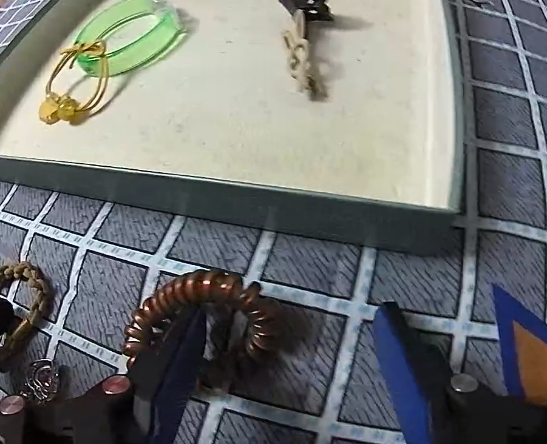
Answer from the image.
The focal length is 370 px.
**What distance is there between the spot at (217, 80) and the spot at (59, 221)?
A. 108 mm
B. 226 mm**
A

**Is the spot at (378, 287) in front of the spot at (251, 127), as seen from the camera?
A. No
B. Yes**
B

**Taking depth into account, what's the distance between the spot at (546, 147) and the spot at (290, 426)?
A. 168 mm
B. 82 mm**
A

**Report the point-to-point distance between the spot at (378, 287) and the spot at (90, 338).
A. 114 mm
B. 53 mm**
A

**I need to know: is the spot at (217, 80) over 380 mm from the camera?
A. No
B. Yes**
A

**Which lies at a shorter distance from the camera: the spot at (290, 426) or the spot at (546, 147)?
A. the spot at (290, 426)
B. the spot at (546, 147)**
A

